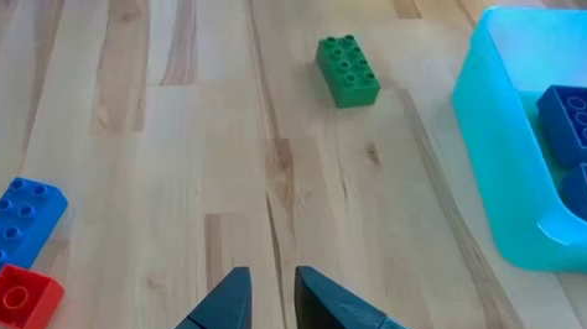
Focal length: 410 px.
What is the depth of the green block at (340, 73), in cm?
31.9
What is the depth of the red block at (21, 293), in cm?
21.2
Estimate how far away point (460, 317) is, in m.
0.238
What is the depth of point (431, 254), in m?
0.259
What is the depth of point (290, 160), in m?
0.298
